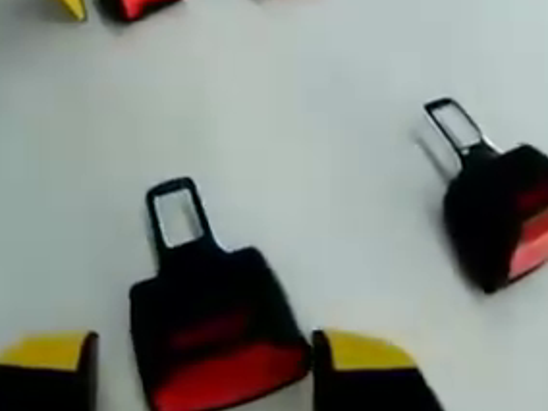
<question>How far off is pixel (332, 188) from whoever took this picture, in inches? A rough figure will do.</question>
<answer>around 7 in</answer>
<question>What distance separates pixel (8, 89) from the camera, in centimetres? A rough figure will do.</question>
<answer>around 21 cm</answer>
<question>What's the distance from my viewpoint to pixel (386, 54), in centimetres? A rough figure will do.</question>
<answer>around 21 cm</answer>
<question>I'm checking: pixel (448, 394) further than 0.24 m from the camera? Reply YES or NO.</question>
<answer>NO</answer>
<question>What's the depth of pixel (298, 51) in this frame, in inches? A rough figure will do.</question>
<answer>around 8 in</answer>
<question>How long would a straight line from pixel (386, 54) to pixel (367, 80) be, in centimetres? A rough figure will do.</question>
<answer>around 3 cm</answer>
